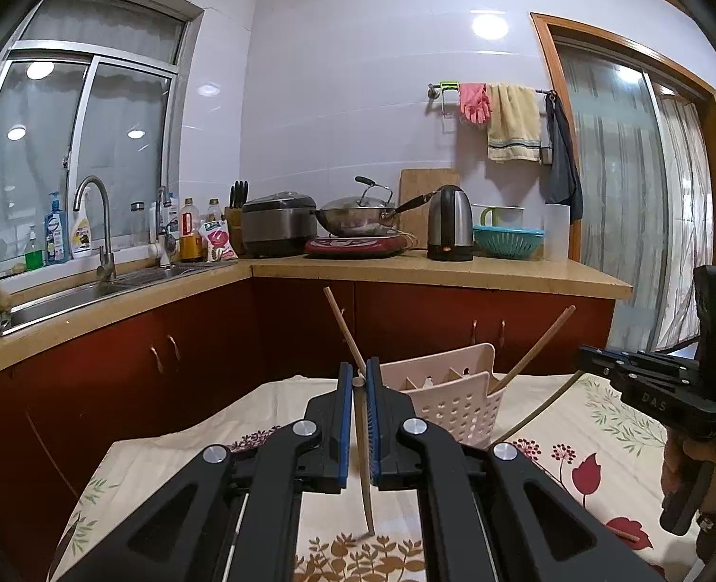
The surface at 358,156 is less than 200 cm from camera, true? Answer yes or no.
yes
Between the surface at 313,287 and the surface at 167,91, how far is it? A rough figure will do. Tell me briefly.
As the crow flies, the surface at 167,91 to the surface at 313,287 is 144 cm.
The surface at 353,511 to the surface at 358,156, how far? A rough figure will do. Tell me briefly.
Measured in 3D, the distance from the surface at 353,511 to the surface at 358,156 is 134 cm.
How far is the surface at 167,91 from me, looking through this camera? A rough figure will do. Tell me briefly.
The depth of the surface at 167,91 is 105 cm.
Along the viewing direction, how far away is the surface at 402,336? A rough figure will do. Tell me briefly.
The surface at 402,336 has a depth from the camera of 77 cm.
